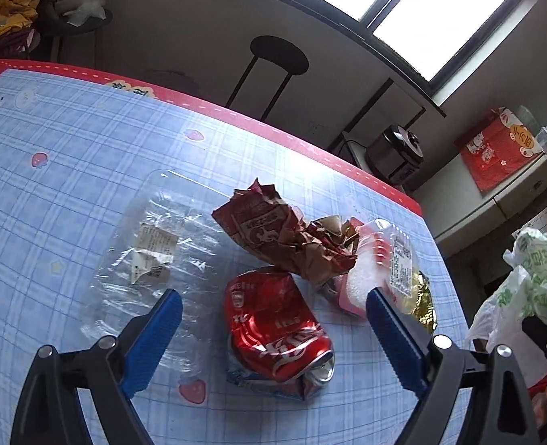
* **nearer the camera, pixel (98, 194) or pixel (263, 126):** pixel (98, 194)
* **nearest to cam (pixel (427, 342)|pixel (87, 269)):** pixel (427, 342)
* **pixel (262, 300)/pixel (410, 164) farther from lens:** pixel (410, 164)
